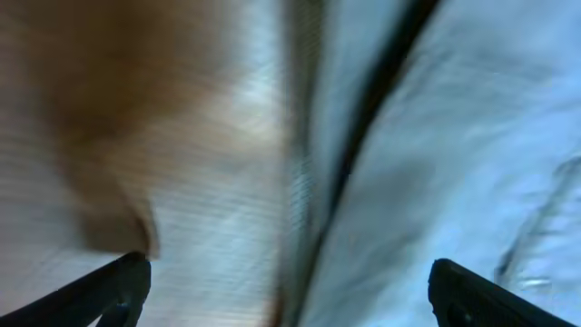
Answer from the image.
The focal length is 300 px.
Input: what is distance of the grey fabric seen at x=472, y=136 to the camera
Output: 120 mm
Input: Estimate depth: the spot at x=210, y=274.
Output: 113 mm
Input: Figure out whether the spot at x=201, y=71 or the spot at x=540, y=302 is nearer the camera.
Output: the spot at x=201, y=71
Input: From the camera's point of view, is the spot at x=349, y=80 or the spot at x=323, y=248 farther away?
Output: the spot at x=323, y=248
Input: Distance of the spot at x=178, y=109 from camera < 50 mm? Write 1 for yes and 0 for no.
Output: 0
